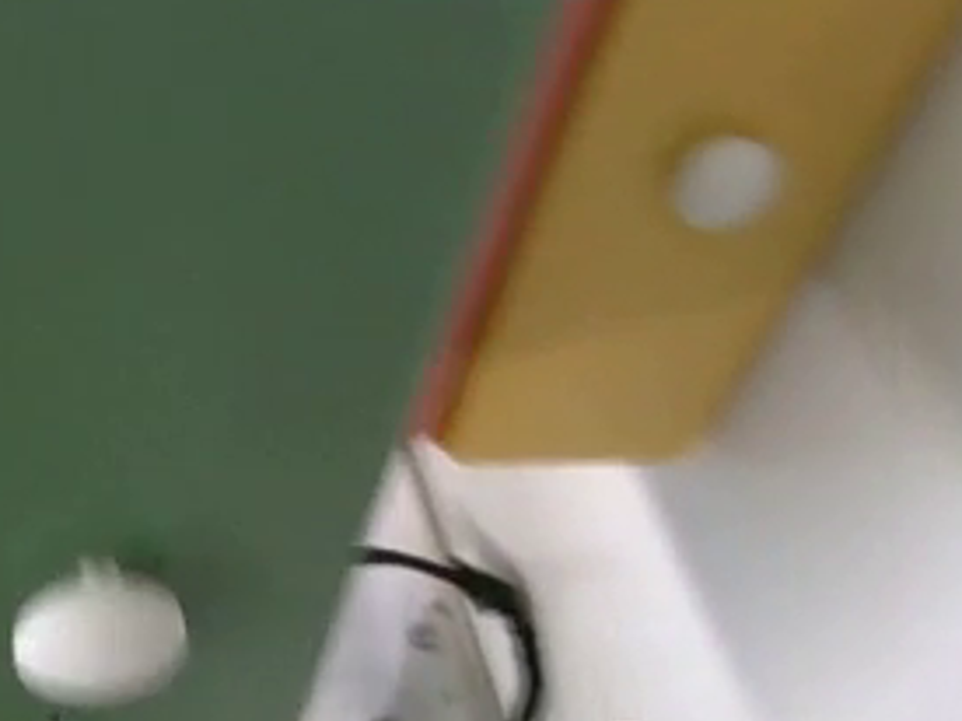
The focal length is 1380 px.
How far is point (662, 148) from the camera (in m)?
0.279
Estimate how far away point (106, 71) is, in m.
0.118
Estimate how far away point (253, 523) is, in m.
0.171
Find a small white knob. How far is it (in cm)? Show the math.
Pixel: (732, 176)
Edge pixels: (673, 183), (781, 183)
Span in pixels = 781 - 673 = 108 px
Physical span ≈ 2.3 cm
Depth = focal length × physical span / span in pixels = 1380 × 2.3 / 108 = 29.4 cm
